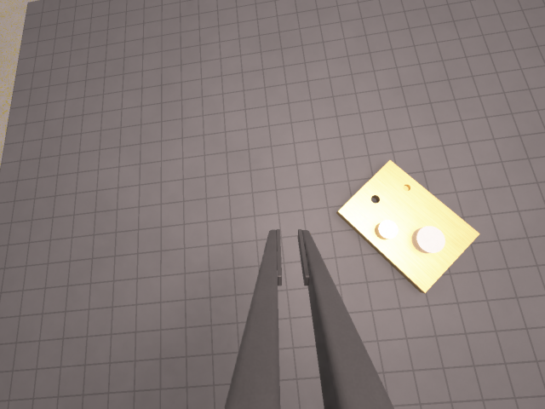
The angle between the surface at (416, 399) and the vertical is 90 deg.
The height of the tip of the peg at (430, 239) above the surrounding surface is 1.1 cm.
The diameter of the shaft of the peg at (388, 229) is 1.8 cm.
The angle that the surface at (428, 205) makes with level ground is 0 deg.
